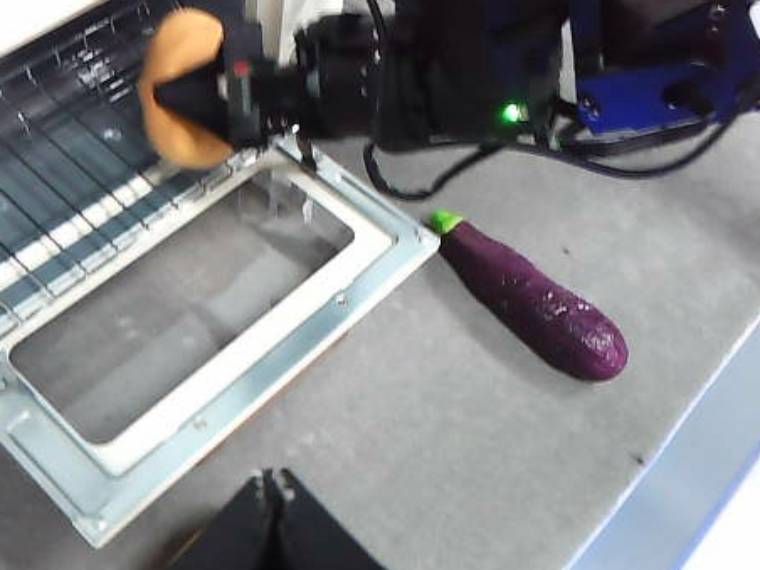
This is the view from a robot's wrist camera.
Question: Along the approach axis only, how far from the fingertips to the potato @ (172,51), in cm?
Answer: Approximately 35.3 cm

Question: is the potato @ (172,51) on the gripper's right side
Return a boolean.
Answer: False

